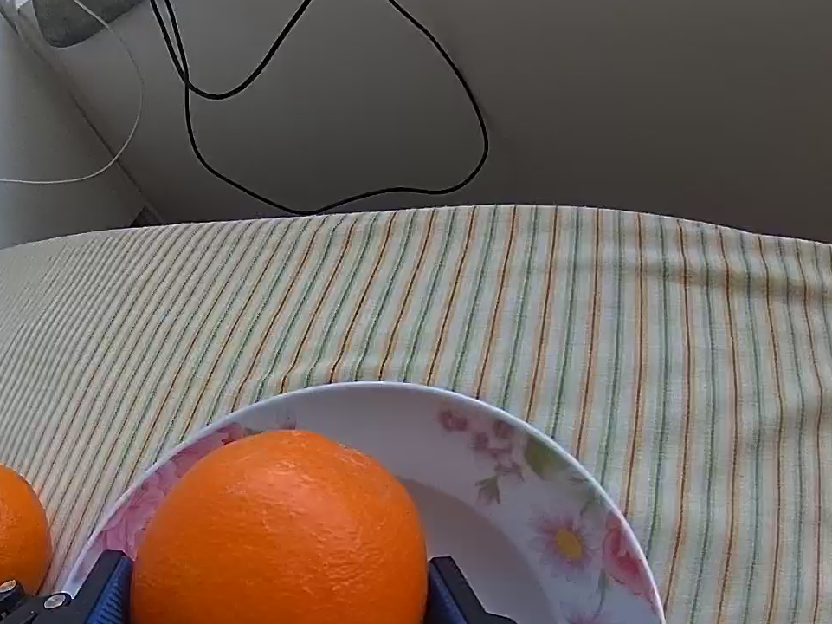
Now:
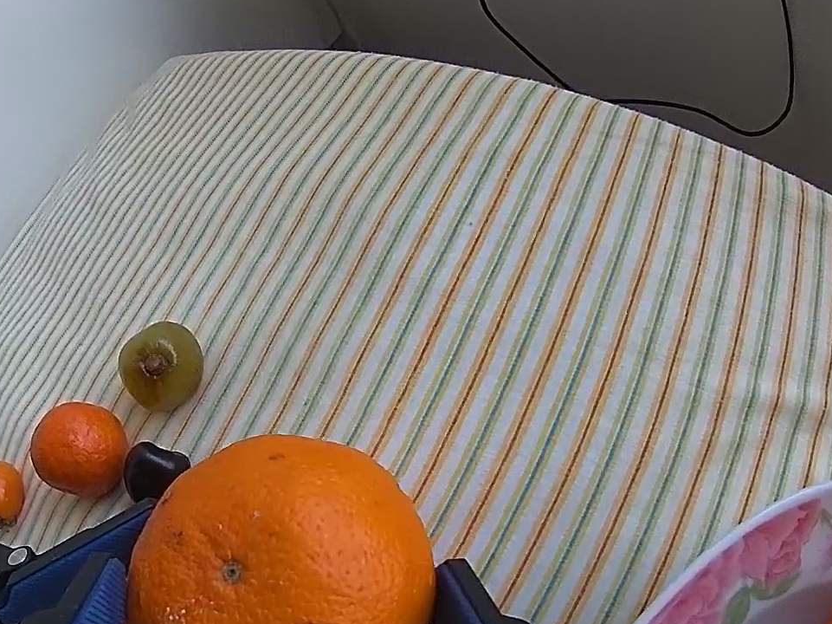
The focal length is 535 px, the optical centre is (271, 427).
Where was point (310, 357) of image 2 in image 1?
[22, 439]
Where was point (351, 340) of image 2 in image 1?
[40, 423]
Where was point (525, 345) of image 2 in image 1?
[119, 401]
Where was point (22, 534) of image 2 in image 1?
out of view
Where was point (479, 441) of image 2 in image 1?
[89, 461]
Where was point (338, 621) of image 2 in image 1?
out of view
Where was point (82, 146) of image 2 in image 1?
out of view
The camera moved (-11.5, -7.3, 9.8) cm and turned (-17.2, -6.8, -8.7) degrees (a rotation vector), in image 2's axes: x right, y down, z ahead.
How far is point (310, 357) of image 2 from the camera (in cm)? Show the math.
In image 1: (22, 439)
Lens distortion: too large to triangulate
Depth: about 18.4 cm
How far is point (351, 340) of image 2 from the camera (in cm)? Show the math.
In image 1: (40, 423)
Lens distortion: too large to triangulate
Depth: about 17.8 cm
